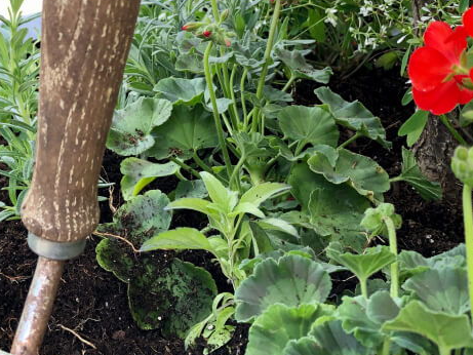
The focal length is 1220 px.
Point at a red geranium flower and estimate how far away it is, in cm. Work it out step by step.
Location: (439, 70)
Endpoints: (437, 114), (442, 23)
Apparent span = √((442 - 437)² + (114 - 23)²) = 91 px
Actual span ≈ 3.9 cm
Distance from the camera = focal length × actual span / apparent span = 1220 × 3.9 / 91 = 52.3 cm
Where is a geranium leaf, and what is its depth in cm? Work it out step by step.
Location: (281, 285)
Endpoints: (236, 299), (327, 273)
Apparent span = √((327 - 236)² + (299 - 273)²) = 95 px
Actual span ≈ 4.4 cm
Distance from the camera = focal length × actual span / apparent span = 1220 × 4.4 / 95 = 56.5 cm
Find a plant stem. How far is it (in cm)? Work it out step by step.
Location: (217, 114)
Endpoints: (207, 43), (234, 189)
Apparent span = √((234 - 207)² + (189 - 43)²) = 148 px
Actual span ≈ 8.2 cm
Distance from the camera = focal length × actual span / apparent span = 1220 × 8.2 / 148 = 67.6 cm
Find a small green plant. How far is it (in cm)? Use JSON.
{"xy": [4, 105], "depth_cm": 75.3}
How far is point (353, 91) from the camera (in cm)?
84.2
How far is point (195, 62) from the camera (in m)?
0.740
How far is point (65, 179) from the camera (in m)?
0.549
